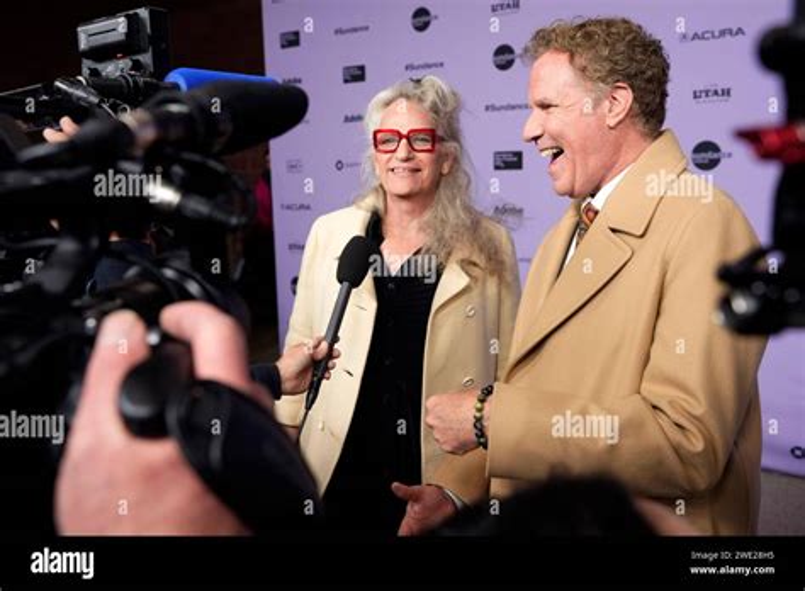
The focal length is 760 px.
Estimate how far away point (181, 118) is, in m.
0.451
